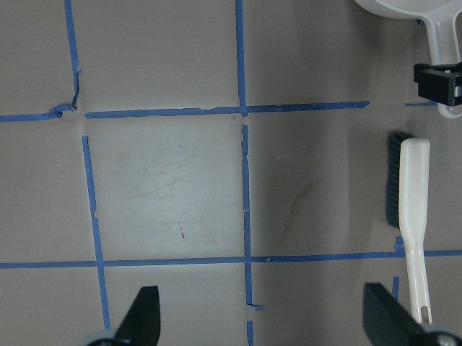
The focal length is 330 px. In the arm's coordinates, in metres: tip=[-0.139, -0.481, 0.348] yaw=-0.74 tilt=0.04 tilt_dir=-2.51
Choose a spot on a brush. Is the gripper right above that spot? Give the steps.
Brush: pixel (406, 194)
Where the gripper would land: (244, 175)
Gap right in the image: about 0.221 m
Gap up in the image: about -0.021 m
Image right, in the arm's axes = (cos(yaw), sin(yaw)) = (cos(-0.74), sin(-0.74)) = (0.738, -0.674)
Image up, in the arm's axes = (-sin(yaw), cos(yaw)) = (0.674, 0.738)
Move = gap right * image right + gap up * image up = 0.221 * (0.738, -0.674) + (-0.021) * (0.674, 0.738) = (0.149, -0.164) m
Goal = tip + move = (-0.139, -0.481) + (0.149, -0.164) = (0.010, -0.645) m
Distance to move = sqrt(0.149^2 + (-0.164)^2) = 0.222 m
Lined up (within 0.02 m)? 0.222 >= 0.02, so no
